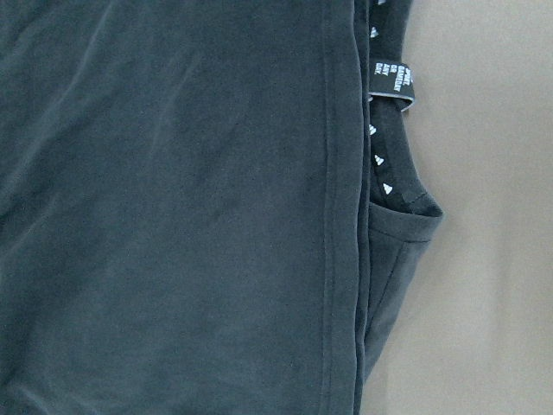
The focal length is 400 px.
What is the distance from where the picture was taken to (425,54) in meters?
0.237

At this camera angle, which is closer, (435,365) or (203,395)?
(435,365)

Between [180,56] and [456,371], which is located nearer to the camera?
[456,371]

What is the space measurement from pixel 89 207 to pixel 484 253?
0.266 m

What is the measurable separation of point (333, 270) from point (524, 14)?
0.601ft

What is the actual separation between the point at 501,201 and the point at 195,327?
20.9 cm

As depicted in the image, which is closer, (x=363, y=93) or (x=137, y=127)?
(x=363, y=93)

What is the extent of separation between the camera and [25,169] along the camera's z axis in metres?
0.303

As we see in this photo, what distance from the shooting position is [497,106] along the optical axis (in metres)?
0.229

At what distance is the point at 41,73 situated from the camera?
11.68 inches

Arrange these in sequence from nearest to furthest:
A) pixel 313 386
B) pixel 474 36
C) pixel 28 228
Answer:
1. pixel 474 36
2. pixel 313 386
3. pixel 28 228

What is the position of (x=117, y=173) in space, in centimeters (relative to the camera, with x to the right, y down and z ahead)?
(-11.5, -2.4, 28.6)

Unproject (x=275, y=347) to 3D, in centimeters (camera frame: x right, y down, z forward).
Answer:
(-0.2, 9.3, 26.3)

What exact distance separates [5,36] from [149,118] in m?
0.139

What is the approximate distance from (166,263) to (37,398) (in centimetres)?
15.5

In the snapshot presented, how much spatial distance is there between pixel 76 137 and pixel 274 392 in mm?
228

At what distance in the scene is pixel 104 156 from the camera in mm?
287

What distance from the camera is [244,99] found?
0.255 m

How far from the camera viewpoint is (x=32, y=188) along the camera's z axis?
0.303 metres

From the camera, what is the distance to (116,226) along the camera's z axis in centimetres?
28.7

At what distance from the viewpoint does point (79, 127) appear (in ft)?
0.952

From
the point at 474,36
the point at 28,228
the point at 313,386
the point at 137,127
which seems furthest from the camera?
the point at 28,228

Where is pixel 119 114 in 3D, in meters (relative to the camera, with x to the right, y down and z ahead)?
(-0.112, -0.065, 0.282)
